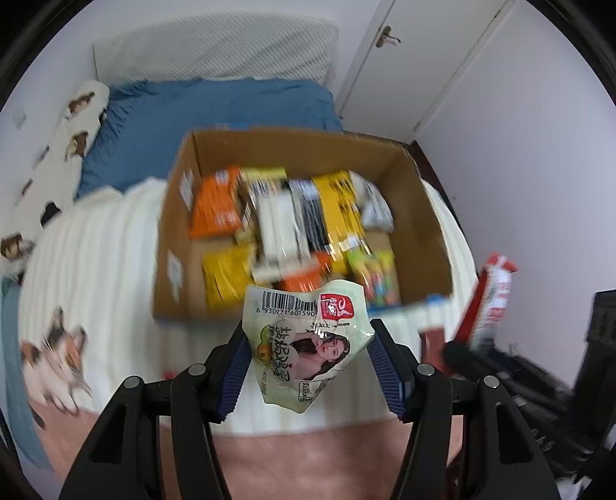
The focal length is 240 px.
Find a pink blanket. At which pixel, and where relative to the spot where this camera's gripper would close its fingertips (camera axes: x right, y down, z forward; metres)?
(308,454), offset (-0.002, 0.236, 0.117)

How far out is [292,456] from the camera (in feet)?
0.796

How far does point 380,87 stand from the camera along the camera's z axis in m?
1.373

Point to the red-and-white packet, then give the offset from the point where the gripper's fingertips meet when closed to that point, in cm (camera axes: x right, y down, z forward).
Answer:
[497,296], offset (12.4, -1.1, -1.2)

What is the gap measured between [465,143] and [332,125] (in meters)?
1.230

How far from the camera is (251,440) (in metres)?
0.237

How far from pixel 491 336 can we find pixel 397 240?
0.834ft

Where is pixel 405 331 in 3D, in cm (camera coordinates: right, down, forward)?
(14.7, 11.0, 33.3)

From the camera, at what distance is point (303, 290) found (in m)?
0.278

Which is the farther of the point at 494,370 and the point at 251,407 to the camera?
the point at 251,407

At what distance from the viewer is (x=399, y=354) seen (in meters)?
0.082

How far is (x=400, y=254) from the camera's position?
1.185ft

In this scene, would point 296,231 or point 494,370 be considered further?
point 296,231

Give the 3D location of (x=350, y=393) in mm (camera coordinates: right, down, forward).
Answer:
(57, 185, 288)

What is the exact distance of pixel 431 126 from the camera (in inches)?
66.65

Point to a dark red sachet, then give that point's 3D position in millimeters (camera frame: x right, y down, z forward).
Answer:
[431, 342], at (194, 132, 325)

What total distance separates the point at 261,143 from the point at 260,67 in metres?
1.265

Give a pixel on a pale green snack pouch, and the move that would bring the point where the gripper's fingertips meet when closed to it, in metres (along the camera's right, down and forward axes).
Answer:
(306, 342), offset (-0.001, -0.002, -0.039)

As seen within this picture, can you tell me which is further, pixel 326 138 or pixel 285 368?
pixel 326 138

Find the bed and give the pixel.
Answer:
[96,254]

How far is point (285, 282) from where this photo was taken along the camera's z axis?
279 millimetres

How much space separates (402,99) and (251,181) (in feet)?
6.140

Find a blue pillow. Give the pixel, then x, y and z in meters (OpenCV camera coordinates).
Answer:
[193, 115], at (-0.547, -0.675, 0.853)
